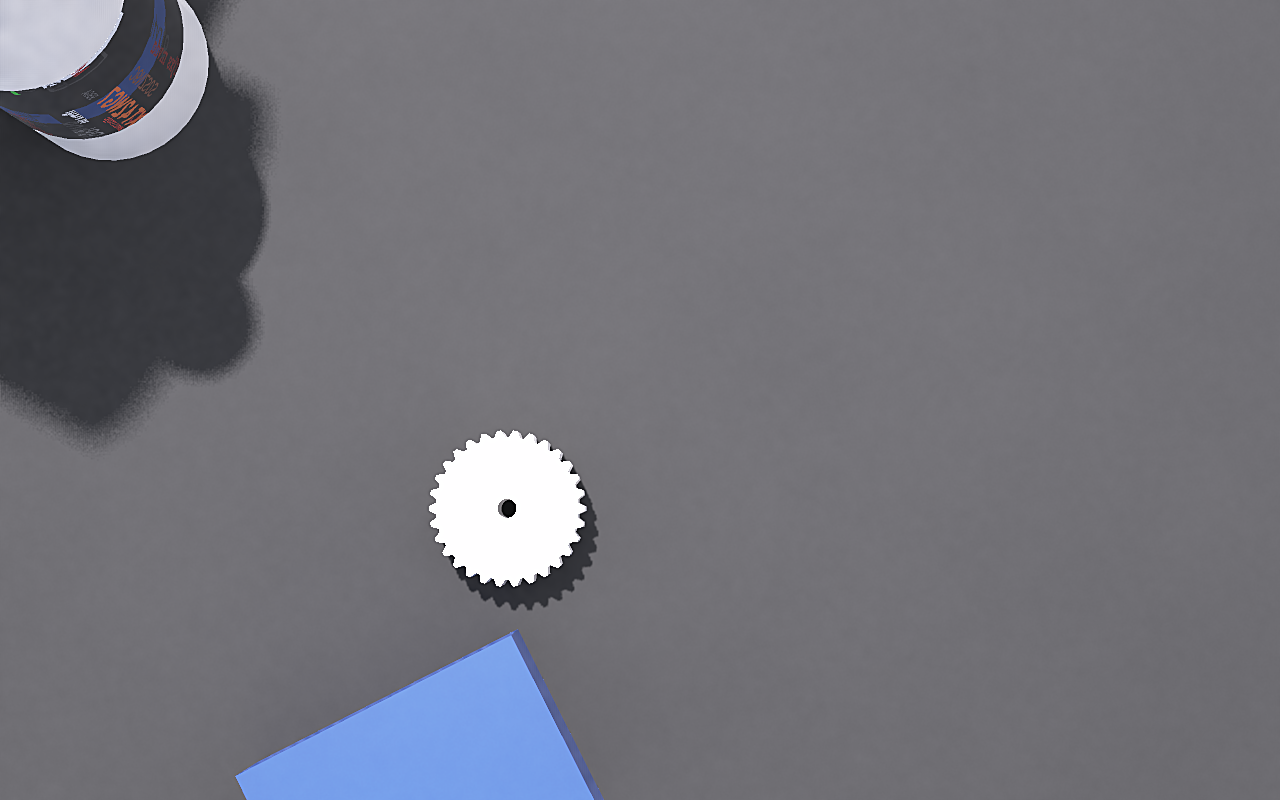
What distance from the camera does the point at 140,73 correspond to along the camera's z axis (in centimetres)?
64.2

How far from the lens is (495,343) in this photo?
0.71m

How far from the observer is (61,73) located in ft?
1.95

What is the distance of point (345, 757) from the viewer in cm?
66.6

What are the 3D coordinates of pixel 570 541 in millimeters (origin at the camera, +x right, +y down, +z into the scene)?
(-21, 42, 688)

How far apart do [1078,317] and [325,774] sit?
264 mm

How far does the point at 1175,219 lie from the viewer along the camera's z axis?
0.71 meters

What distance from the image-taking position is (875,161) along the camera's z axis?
0.71m

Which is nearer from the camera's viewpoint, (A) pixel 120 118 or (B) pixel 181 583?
(A) pixel 120 118

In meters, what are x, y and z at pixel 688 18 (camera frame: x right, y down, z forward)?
(0.015, -0.117, 0.717)

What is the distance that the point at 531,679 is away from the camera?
0.67 metres

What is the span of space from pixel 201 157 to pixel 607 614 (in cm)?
18.7

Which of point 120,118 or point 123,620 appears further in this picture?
point 123,620

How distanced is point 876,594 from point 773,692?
0.04 meters

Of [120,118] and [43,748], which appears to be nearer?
[120,118]

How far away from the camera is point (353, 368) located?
2.333 feet

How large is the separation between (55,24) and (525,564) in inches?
8.41
